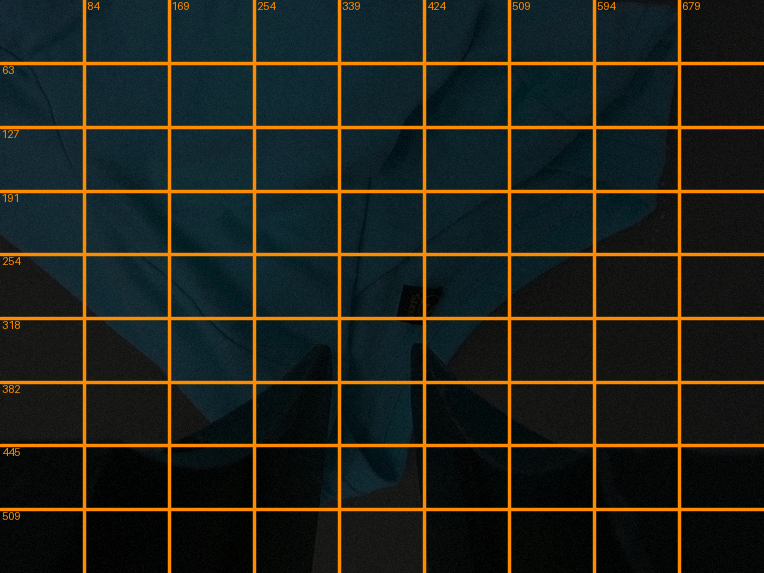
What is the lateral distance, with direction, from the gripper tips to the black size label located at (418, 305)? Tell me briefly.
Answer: My estimate is 2 cm to the right.
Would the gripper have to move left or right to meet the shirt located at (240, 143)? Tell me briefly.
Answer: Hmm, left.
